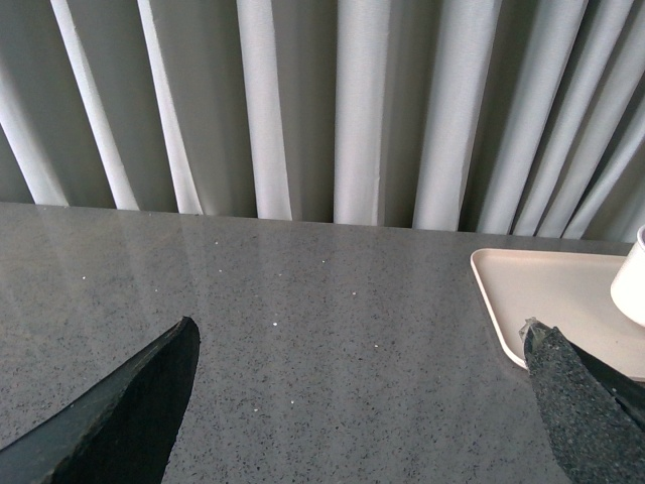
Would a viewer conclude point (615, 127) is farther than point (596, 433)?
Yes

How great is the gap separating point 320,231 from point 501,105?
0.321 metres

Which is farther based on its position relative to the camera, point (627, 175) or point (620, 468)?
point (627, 175)

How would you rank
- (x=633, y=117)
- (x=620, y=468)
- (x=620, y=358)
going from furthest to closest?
(x=633, y=117) > (x=620, y=358) > (x=620, y=468)

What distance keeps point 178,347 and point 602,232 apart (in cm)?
73.8

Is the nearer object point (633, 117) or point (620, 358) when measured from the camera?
point (620, 358)

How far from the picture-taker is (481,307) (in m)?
0.492

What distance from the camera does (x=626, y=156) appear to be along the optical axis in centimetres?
54.2

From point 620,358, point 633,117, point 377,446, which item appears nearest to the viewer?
point 377,446

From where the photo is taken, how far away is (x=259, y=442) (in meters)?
0.337

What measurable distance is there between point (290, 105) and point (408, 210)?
0.860 ft

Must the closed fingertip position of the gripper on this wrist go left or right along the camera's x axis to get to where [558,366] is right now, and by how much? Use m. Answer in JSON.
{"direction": "right", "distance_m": 0.042}

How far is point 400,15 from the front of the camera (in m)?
0.492

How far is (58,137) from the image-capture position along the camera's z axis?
67.0cm

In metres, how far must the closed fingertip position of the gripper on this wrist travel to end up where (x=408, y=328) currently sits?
0.375

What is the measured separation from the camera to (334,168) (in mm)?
660

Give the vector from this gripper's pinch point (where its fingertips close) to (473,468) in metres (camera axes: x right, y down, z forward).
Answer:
(0.113, 0.155, 0.218)

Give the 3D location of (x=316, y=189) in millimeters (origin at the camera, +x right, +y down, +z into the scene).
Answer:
(-8, -99, 676)

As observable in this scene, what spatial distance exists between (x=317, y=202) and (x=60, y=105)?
44.6 cm

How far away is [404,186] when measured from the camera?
653 mm

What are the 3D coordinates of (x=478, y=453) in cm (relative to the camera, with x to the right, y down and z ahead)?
(13.0, 17.0, 33.1)

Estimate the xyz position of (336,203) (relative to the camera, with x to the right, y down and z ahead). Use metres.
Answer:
(0.024, -0.074, 0.664)

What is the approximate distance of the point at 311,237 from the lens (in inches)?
25.05

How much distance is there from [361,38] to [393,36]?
41mm

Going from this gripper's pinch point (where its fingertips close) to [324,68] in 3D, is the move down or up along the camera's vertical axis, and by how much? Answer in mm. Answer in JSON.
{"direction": "up", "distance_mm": 275}

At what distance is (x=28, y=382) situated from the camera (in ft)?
1.276

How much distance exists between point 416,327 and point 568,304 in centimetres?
20.2
